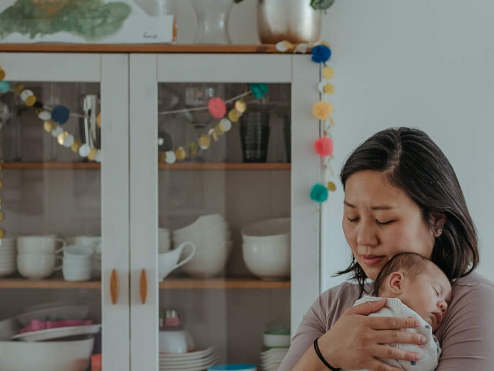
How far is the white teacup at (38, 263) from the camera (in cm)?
227.9
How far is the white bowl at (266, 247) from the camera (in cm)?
228.5
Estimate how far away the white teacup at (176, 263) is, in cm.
228.3
